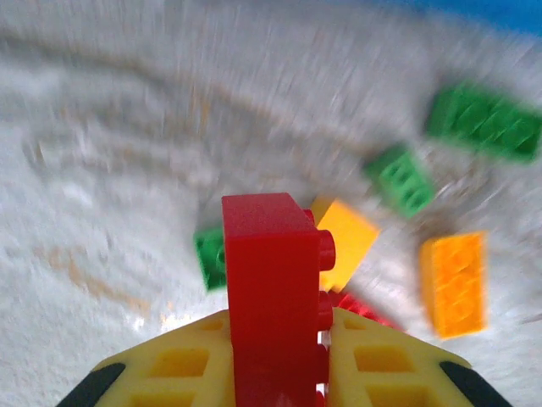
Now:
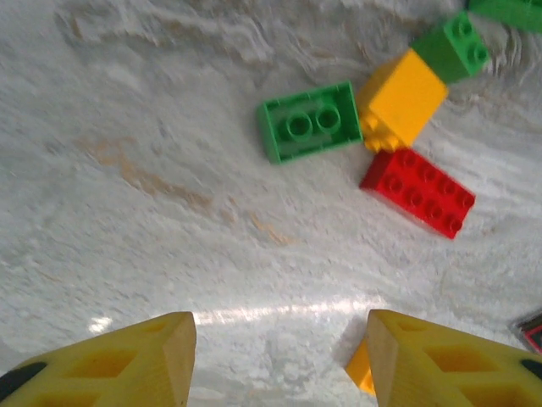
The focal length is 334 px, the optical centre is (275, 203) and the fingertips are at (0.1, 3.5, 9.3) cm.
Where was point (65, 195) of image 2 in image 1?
[20, 292]
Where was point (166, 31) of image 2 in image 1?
[119, 156]
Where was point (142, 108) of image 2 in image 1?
[93, 221]
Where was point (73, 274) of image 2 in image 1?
[21, 359]
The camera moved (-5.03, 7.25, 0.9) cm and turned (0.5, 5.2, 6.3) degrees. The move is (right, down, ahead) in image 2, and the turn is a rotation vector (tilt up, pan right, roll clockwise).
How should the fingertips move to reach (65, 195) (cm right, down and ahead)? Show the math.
In image 1: (20, 292)
Lens distortion: small
Corrected for the turn = (20, 292) rotated by (-0.5, -5.2, -6.3) degrees = (-20, 334)
Shift in y = 334 − 195 = 139 px
Pixels from centre = 334 − 203 = 131 px
Depth = (focal length × move down − pixels from centre × move ahead) / shift = (334 × 7.25 − 131 × 0.9) / 139 = (2421.5 − 117.9) / 139 = 2303.6 / 139 = 16.6 cm
Right of the camera = (x − centre x) × depth / focal length = (65 − 275) × 16.6 / 334 = -10.4 cm
Down from the camera = (y − centre y) × depth / focal length = (195 − 203) × 16.6 / 334 = -0.4 cm
Offset = (right, down, depth) − fingertips = (-10.4, -0.4, 16.6) − (0.1, 3.5, 9.3) = (-10.5, -3.9, 7.3) cm
If I closed now, would that point be between the fingertips? no
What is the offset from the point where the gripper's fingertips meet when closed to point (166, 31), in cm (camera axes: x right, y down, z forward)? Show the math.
In image 1: (119, 156)
Lens distortion: small
Corrected for the turn = (119, 156) rotated by (-0.5, -5.2, -6.3) degrees = (76, 177)
Shift in y = 177 − 31 = 146 px
Pixels from centre = 177 − 203 = -26 px
Depth = (focal length × move down − pixels from centre × move ahead) / shift = (334 × 7.25 − (-26) × 0.9) / 146 = (2421.5 − (-23.4)) / 146 = 2444.9 / 146 = 16.7 cm
Right of the camera = (x − centre x) × depth / focal length = (166 − 275) × 16.7 / 334 = -5.5 cm
Down from the camera = (y − centre y) × depth / focal length = (31 − 203) × 16.7 / 334 = -8.6 cm
Offset = (right, down, depth) − fingertips = (-5.5, -8.6, 16.7) − (0.1, 3.5, 9.3) = (-5.6, -12.1, 7.4) cm
If I closed now, would that point be between the fingertips? no
